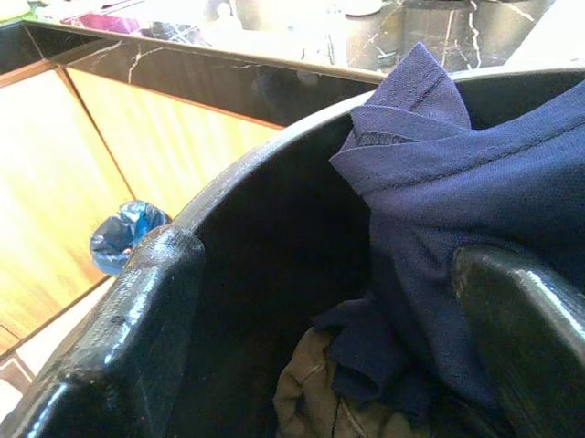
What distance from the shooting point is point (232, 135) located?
2.267 ft

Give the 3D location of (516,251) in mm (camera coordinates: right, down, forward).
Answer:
(50, 8, 84)

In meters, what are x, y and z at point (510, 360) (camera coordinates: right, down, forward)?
(0.044, 0.030, 0.077)

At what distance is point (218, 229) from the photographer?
0.424ft

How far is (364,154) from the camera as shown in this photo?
130mm

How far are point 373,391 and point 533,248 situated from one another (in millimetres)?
116

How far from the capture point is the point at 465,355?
0.348 feet

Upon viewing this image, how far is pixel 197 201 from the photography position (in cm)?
13.0

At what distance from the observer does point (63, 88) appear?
0.907m

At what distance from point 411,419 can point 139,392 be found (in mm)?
159

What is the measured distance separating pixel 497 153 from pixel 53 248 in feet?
3.593

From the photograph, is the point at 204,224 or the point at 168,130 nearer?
the point at 204,224

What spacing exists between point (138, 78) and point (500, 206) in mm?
853

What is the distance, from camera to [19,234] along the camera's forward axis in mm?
913

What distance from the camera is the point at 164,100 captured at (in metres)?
0.782

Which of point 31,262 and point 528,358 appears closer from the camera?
point 528,358

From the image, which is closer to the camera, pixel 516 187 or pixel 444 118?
pixel 516 187

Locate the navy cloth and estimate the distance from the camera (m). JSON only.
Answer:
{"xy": [457, 192], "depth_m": 0.099}
